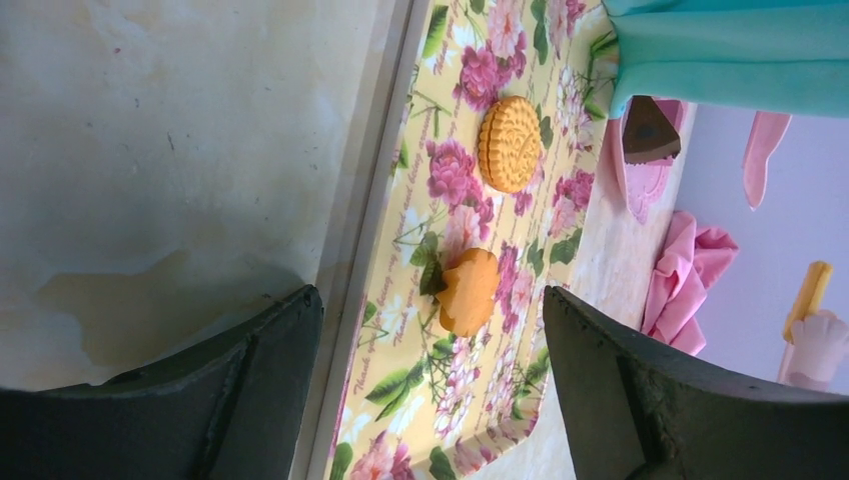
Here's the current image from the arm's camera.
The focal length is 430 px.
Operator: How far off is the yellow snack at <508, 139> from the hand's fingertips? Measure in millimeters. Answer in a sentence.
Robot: Right now, the yellow snack at <508, 139> is 97 millimeters from the gripper tips.
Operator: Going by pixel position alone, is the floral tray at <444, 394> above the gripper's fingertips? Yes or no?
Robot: No.
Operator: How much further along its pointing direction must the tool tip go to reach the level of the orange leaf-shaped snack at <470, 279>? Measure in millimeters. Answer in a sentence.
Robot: Projected onto the approach axis, the distance from the fingertips to the orange leaf-shaped snack at <470, 279> comes to 33 millimeters.
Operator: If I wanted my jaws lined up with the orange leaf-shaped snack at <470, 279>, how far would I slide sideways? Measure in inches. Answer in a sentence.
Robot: The left-right offset of the orange leaf-shaped snack at <470, 279> with respect to the end effector is 0.7 inches right.
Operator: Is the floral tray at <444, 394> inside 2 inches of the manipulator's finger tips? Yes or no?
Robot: No
